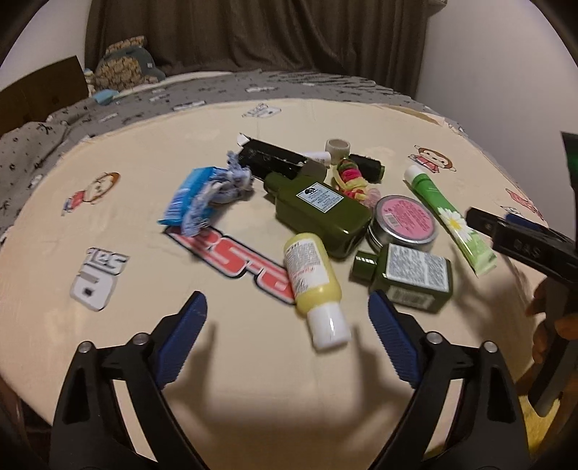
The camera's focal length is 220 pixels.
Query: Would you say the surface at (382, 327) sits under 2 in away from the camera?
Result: nope
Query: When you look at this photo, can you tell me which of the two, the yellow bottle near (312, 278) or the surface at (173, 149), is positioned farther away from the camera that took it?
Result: the surface at (173, 149)
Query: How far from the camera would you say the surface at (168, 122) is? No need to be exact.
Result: 16 in
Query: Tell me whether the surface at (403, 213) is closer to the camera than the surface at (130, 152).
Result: yep
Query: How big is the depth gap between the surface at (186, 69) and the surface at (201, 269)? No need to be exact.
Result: 36 in
